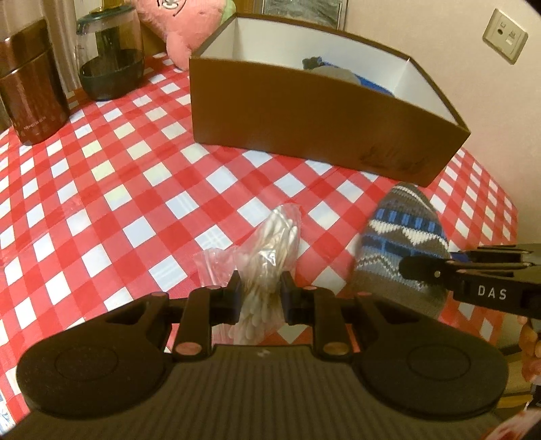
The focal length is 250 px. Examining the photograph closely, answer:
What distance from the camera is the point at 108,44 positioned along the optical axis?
10.45 inches

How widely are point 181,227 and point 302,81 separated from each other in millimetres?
186

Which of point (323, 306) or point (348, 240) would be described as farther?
point (348, 240)

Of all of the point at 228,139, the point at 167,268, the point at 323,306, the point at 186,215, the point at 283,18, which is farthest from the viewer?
the point at 283,18

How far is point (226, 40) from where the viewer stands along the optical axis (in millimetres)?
330

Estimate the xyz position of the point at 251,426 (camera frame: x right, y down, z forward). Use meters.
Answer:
(-0.002, 0.040, 0.036)

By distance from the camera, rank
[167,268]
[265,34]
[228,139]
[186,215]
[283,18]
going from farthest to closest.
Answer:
1. [265,34]
2. [283,18]
3. [228,139]
4. [186,215]
5. [167,268]

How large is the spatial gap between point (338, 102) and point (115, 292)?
28.3cm

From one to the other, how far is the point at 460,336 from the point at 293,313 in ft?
0.22

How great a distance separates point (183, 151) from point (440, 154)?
33.1 centimetres

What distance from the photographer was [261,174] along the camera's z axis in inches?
11.41

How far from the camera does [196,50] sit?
0.728 ft

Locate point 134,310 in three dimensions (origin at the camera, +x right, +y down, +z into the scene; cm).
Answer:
(-4.7, 3.4, 7.9)

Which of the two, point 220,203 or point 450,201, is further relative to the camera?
point 450,201

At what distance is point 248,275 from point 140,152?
23.2 cm

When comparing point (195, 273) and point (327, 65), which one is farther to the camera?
point (327, 65)

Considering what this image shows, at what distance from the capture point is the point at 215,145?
30.6 centimetres

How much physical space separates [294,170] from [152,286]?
0.667 feet

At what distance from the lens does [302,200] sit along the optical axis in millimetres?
278

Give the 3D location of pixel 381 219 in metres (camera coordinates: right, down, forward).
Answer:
(0.106, 0.003, 0.210)

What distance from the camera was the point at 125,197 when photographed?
0.821 feet

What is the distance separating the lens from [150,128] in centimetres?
31.3

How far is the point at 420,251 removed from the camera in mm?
176
